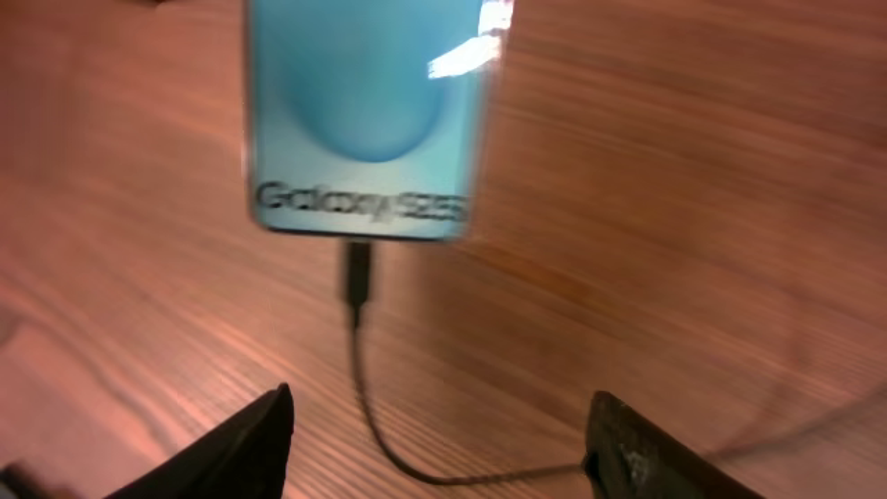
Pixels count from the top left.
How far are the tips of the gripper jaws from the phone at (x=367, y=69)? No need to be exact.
10 cm
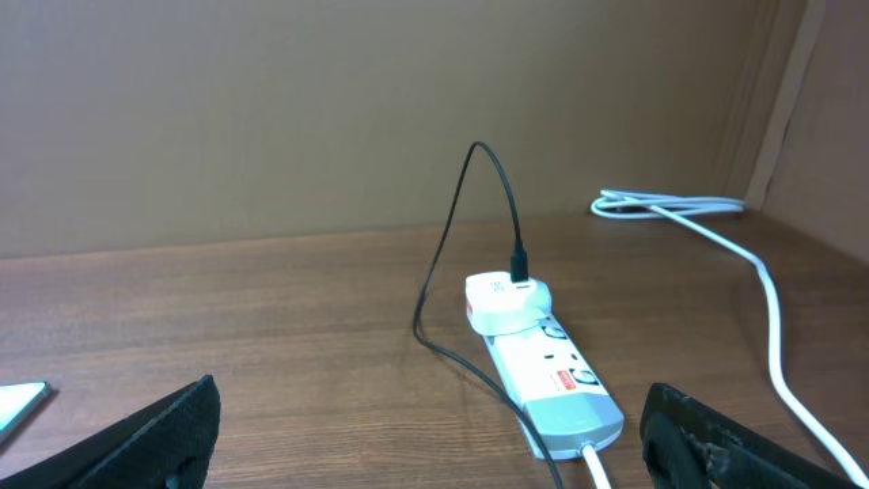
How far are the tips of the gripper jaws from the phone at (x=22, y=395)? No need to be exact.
43 cm
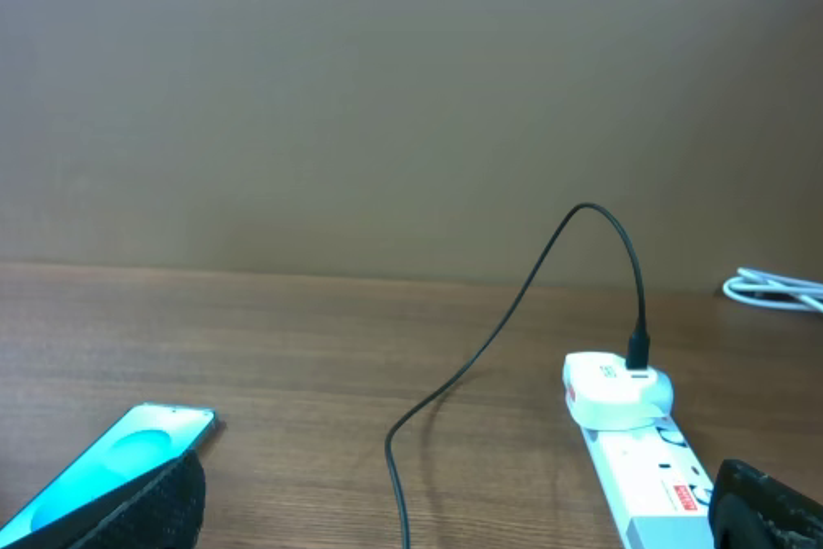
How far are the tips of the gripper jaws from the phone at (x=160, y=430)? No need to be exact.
35 cm
